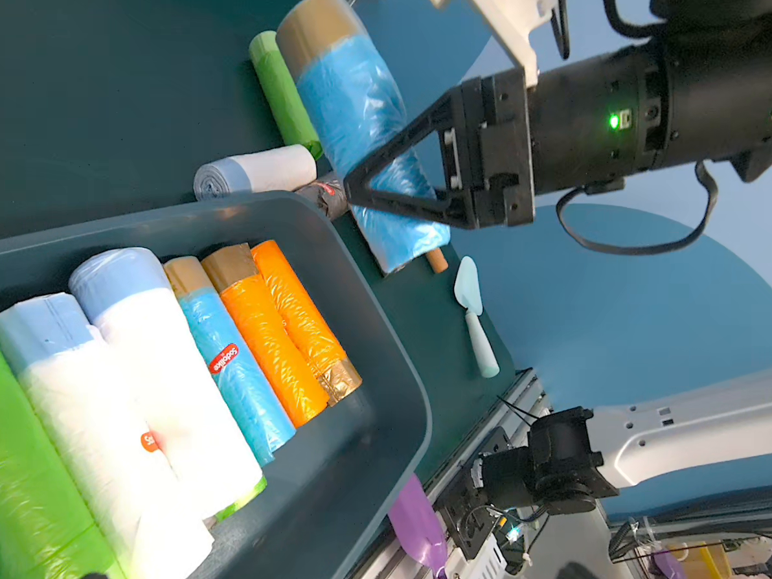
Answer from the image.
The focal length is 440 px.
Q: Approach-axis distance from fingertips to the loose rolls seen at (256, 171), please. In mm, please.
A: approximately 357 millimeters
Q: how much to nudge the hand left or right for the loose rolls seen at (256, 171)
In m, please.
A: left 0.067 meters
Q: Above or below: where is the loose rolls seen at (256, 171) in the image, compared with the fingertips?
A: above
